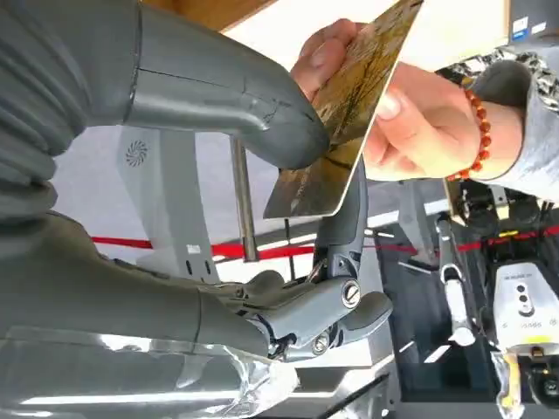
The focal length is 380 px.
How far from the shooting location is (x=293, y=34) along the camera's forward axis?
462 mm

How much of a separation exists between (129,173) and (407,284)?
17.779ft

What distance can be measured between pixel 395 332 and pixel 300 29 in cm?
607.8

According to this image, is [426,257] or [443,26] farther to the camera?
[426,257]

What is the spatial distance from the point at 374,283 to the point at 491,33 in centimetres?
573.1

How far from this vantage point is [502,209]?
1.720 meters

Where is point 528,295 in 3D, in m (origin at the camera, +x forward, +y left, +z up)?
(1.516, -1.065, -0.368)

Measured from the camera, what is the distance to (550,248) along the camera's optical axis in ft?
5.244

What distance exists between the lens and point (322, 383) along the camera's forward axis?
504.9 centimetres

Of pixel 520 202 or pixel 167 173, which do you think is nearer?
pixel 167 173

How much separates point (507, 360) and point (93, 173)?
277.6 centimetres

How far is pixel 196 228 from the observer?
1.343 m

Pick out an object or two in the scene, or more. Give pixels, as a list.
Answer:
- card (346, 114)

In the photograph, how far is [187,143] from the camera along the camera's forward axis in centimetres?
144.5

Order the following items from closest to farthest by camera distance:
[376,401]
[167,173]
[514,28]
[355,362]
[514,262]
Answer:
[514,28] < [167,173] < [514,262] < [376,401] < [355,362]

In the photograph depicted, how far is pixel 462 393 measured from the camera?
17.071ft

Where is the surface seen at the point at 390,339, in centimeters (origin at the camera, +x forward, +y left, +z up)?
(570.4, -172.8, -201.3)

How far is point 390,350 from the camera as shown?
18.281 feet
